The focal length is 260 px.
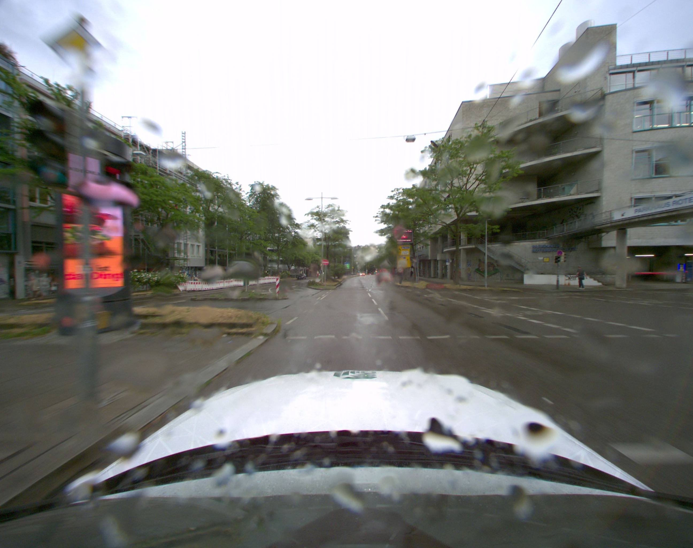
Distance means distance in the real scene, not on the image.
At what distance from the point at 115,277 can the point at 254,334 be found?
4.25 metres

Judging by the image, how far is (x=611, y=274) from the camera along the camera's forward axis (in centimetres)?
2427

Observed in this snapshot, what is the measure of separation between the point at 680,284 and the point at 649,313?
21724 millimetres

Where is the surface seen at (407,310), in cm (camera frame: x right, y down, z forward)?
(232, 158, 1080)

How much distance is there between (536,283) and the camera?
26.6 metres

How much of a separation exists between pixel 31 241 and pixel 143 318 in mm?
21789

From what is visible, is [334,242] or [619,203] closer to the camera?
[619,203]

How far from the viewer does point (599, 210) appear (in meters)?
24.8

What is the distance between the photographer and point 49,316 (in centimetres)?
800

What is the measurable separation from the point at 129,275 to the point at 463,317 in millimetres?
10255

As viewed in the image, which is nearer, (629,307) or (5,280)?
(629,307)

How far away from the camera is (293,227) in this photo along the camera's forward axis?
61.1m

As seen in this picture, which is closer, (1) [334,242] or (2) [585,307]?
(2) [585,307]

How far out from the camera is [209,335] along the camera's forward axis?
6.30m

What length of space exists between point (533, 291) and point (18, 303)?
34.5 m

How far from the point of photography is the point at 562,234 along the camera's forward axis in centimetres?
2578

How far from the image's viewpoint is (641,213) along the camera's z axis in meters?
17.9

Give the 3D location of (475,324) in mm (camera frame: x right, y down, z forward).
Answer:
(3666, 1520, 7674)

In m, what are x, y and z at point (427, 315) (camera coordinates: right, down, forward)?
(2.76, 1.55, 9.35)

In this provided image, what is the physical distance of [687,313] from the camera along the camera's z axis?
8.96 m

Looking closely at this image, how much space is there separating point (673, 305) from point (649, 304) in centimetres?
67

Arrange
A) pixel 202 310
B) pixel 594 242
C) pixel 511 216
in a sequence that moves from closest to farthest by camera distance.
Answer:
pixel 202 310, pixel 594 242, pixel 511 216

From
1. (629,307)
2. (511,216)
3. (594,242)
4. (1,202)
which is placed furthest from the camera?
(511,216)
